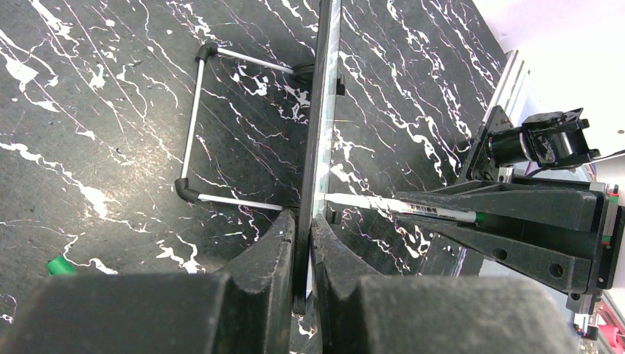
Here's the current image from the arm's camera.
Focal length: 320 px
Asked to hand over the left-hand one of the two as seen in the picture, which would you give, the small green cap at pixel (55, 263) or the thin white shaft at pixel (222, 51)?
the small green cap
For an arm entering from the right edge of the camera's view, which of the thin white shaft or the small green cap at pixel (55, 263) is first in line?
the thin white shaft
